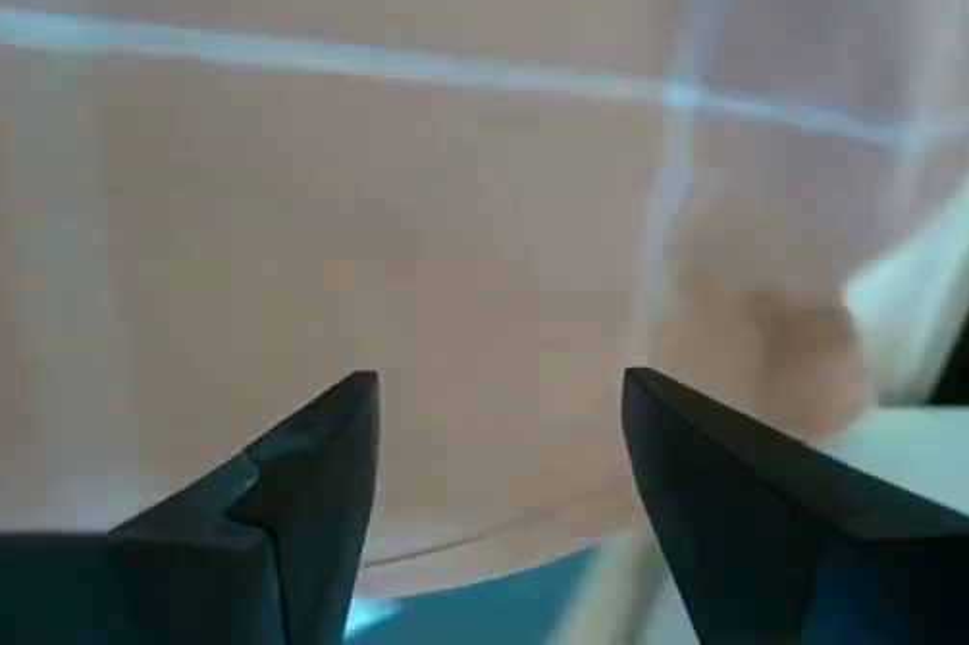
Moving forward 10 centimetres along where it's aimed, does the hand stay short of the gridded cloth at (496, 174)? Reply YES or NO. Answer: NO
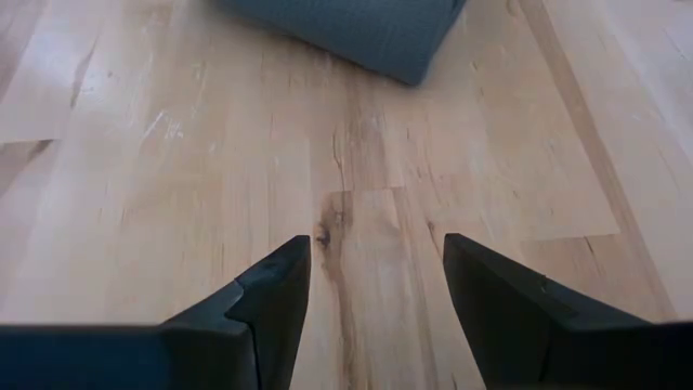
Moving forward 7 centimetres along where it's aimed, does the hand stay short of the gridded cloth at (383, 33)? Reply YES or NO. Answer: YES
